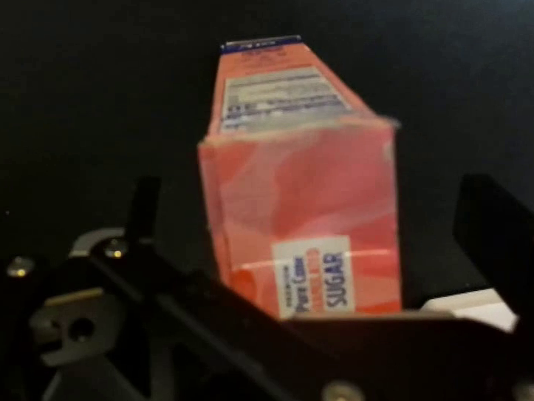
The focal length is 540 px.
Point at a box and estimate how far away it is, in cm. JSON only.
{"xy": [296, 147], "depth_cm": 11.1}
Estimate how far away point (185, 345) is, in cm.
8.8
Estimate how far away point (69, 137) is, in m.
0.29
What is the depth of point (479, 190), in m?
0.15
